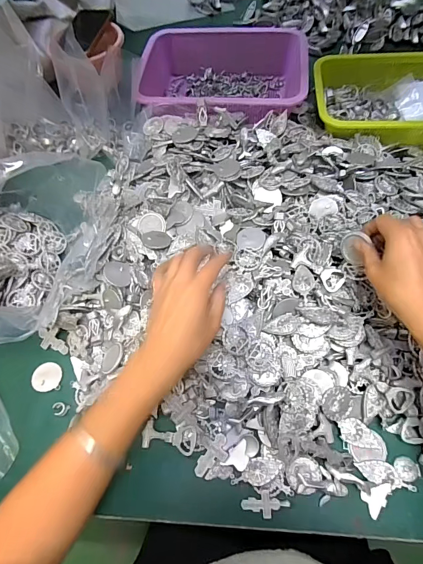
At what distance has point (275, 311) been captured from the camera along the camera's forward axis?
16.29 inches

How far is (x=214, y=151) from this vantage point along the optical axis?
1.739ft

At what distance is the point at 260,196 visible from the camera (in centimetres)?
48.4

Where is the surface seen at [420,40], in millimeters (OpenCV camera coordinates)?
(437, -505, 723)

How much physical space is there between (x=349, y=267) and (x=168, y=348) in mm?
237

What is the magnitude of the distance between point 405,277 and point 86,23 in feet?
2.771

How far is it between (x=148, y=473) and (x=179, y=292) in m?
0.214

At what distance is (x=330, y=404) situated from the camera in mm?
380

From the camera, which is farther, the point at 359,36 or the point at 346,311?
the point at 359,36

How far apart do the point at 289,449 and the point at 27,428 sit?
0.303m

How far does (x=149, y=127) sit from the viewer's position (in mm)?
583

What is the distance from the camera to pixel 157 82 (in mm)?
682

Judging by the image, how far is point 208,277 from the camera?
0.329 meters

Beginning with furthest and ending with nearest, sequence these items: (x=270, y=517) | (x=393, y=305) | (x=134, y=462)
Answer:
(x=134, y=462) → (x=270, y=517) → (x=393, y=305)

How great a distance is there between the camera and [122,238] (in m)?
0.451

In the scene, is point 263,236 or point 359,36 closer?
point 263,236

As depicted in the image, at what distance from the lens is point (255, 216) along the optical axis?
46.8 cm

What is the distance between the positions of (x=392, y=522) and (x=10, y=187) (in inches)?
25.01

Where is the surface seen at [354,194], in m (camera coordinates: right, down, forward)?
(0.190, -0.117, 0.460)

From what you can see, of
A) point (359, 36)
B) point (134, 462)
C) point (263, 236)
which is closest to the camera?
point (134, 462)

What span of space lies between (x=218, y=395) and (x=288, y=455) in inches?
3.76

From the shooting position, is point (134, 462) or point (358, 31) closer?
point (134, 462)

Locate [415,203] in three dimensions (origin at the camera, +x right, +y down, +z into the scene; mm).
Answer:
(266, -102, 450)
